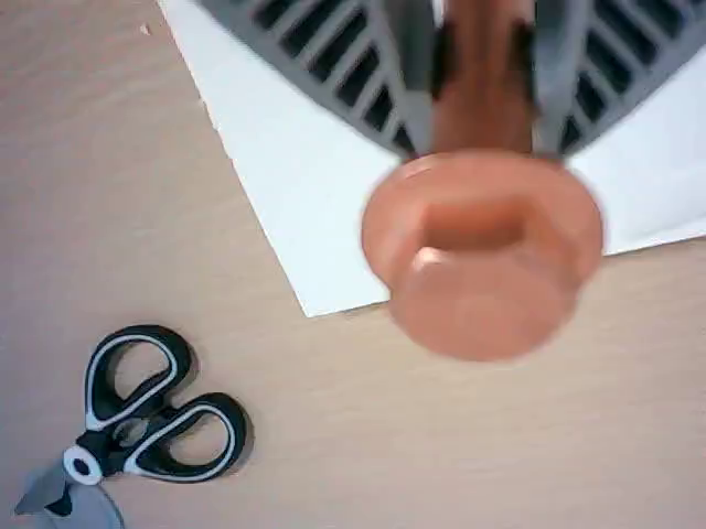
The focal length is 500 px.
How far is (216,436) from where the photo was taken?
0.269 meters

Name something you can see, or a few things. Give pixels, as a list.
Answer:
- scissors [137,414]
- copper bolt [483,255]
